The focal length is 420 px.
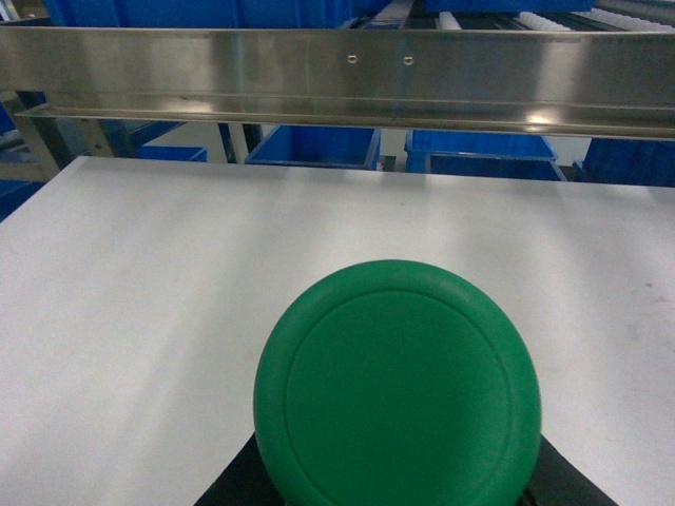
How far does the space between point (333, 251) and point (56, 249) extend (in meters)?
0.312

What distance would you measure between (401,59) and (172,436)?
38.2 centimetres

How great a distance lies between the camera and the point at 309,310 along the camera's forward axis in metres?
0.067

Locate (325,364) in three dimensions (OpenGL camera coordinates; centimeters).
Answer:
(-0.3, -1.5, -6.3)

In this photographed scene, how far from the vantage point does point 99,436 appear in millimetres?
309

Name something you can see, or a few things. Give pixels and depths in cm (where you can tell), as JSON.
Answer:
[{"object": "white tabletop", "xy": [137, 274], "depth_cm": 42.5}, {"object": "round green button", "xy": [398, 385], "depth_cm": 6.3}, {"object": "steel rail", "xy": [210, 62]}]

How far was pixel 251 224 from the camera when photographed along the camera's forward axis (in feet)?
1.536

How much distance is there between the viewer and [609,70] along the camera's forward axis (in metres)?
0.382

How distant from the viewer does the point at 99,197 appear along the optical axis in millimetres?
534

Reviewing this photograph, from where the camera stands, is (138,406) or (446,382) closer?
(446,382)

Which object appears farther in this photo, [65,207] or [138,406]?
[65,207]

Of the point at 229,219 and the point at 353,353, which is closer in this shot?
the point at 353,353

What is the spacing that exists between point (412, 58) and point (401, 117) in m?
0.055

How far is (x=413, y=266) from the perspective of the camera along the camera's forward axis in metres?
0.067

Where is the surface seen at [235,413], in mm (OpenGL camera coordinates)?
(-82, -115, -316)

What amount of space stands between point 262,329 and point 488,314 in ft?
1.055

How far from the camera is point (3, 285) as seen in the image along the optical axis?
0.429 metres

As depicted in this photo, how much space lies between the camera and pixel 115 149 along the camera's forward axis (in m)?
0.668
